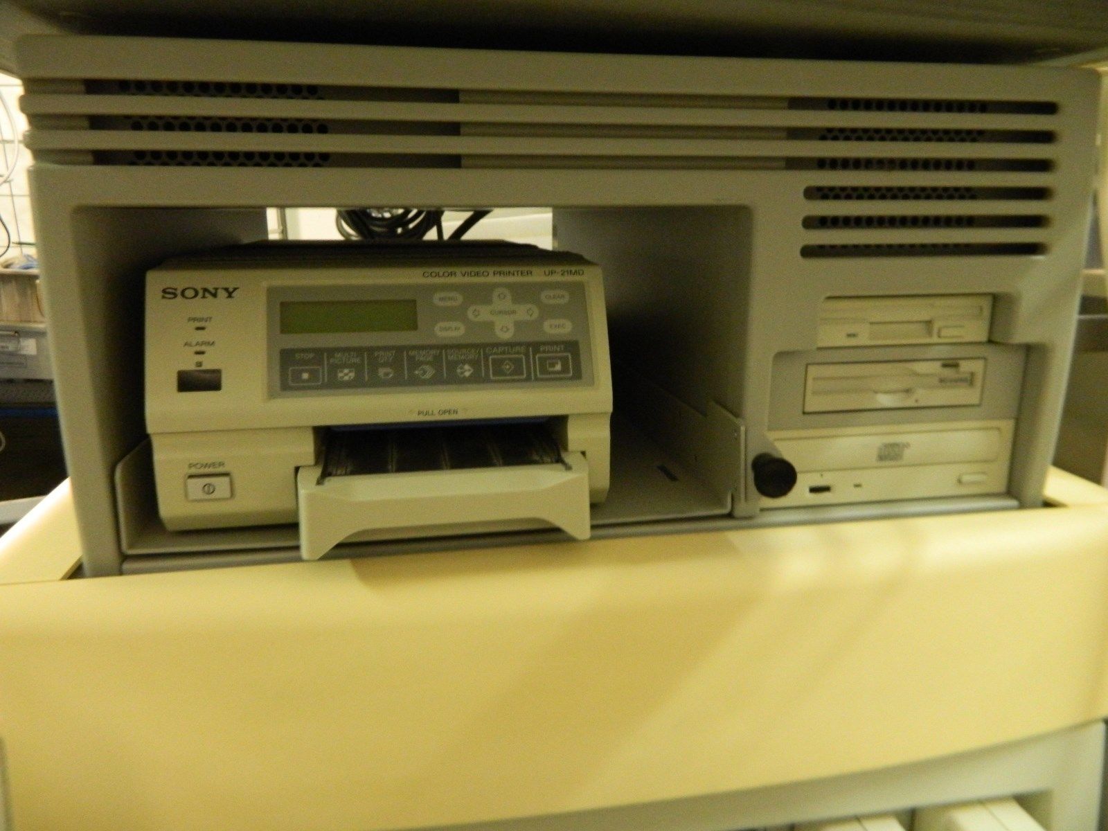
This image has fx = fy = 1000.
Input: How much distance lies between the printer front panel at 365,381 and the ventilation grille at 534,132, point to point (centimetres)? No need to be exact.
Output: Around 15 cm.
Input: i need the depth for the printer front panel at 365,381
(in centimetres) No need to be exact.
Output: Around 50 cm.
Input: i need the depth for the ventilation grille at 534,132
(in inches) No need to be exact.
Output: Around 19 in.
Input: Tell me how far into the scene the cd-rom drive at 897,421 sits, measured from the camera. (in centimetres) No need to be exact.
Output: Around 57 cm.
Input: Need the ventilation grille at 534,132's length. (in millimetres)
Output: Around 503 mm.
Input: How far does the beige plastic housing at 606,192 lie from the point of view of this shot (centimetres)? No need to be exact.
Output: Around 50 cm.
